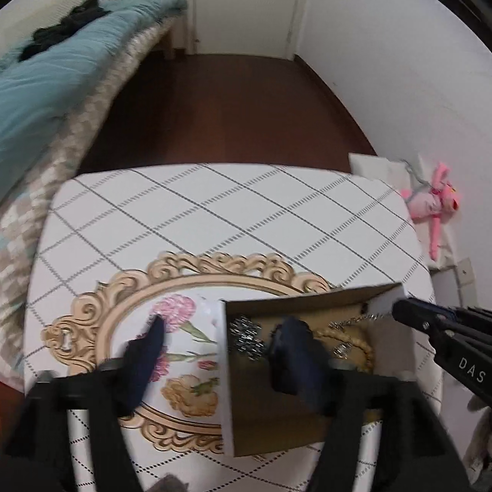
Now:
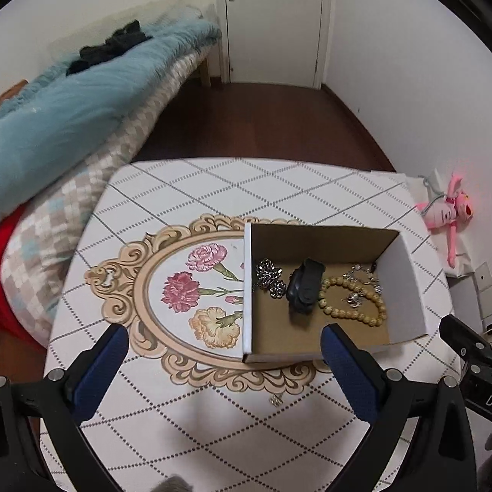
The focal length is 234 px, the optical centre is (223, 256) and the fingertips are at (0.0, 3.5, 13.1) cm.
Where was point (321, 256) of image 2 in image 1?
[306, 308]
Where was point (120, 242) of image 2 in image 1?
[71, 293]
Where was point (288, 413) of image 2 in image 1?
[272, 465]
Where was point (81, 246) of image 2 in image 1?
[31, 298]
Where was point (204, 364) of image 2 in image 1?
[184, 432]
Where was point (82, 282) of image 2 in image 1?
[40, 345]
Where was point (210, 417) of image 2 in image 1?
[198, 475]
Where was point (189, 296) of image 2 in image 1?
[157, 364]
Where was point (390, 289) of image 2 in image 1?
[380, 334]
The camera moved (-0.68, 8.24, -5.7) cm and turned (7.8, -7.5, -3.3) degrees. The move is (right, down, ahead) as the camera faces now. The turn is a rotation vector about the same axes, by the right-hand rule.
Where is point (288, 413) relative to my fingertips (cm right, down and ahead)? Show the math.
Same point in image 1: (272, 465)
Lens distortion: too large to triangulate
Depth ≈ 18.2 cm
Right of the camera ≈ 6.3 cm
Down from the camera ≈ 15.0 cm
Offset = (right, down, depth) - fingertips = (6.3, 15.0, 18.2) - (0.0, 3.5, 13.1) = (6.3, 11.5, 5.1) cm
Is that point where the fingertips would close? no
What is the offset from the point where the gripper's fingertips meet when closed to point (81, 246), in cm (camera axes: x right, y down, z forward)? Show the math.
Same point in image 1: (31, 298)
Lens distortion: too large to triangulate
Depth ≈ 29.0 cm
Right of the camera ≈ -20.2 cm
Down from the camera ≈ -1.4 cm
Offset = (right, down, depth) - fingertips = (-20.2, -1.4, 29.0) - (0.0, 3.5, 13.1) = (-20.2, -4.9, 15.9) cm
Is that point where the fingertips would close? no
